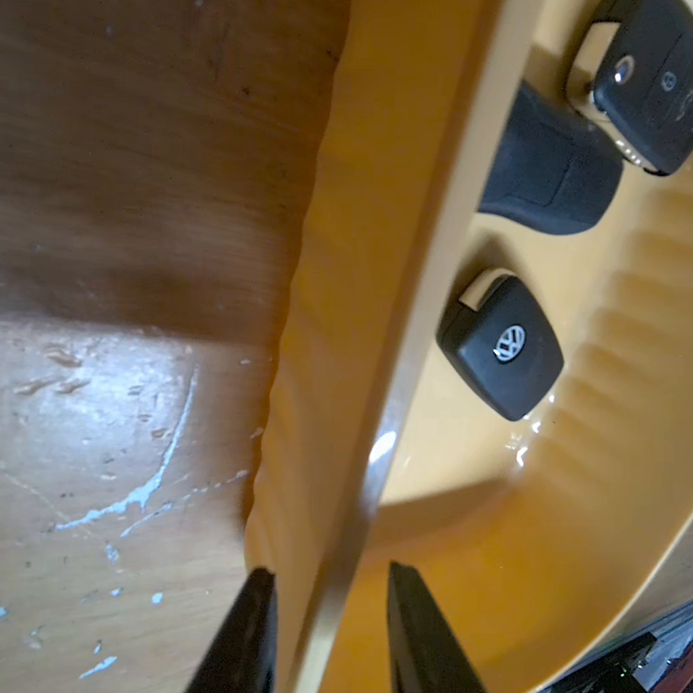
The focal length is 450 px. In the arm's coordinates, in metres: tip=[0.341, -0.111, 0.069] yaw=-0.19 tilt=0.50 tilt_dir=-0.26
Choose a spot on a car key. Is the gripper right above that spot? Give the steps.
Car key: pixel (647, 82)
Going straight down, the gripper lands at: (325, 588)
Error right in the image ≈ 0.125 m
Error up in the image ≈ 0.087 m
Image right, in the arm's axes = (cos(yaw), sin(yaw)) = (cos(-0.19), sin(-0.19)) = (0.982, -0.189)
Image up, in the arm's axes = (-sin(yaw), cos(yaw)) = (0.189, 0.982)
Move = error right · image right + error up · image up = 0.125 · (0.982, -0.189) + 0.087 · (0.189, 0.982) = (0.139, 0.062) m
New position = tip + move = (0.341, -0.111) + (0.139, 0.062) = (0.480, -0.049) m
Length of the move = √(0.139² + 0.062²) = 0.152 m
Lined up (within 0.02 m)? 0.152 ≥ 0.02, so no
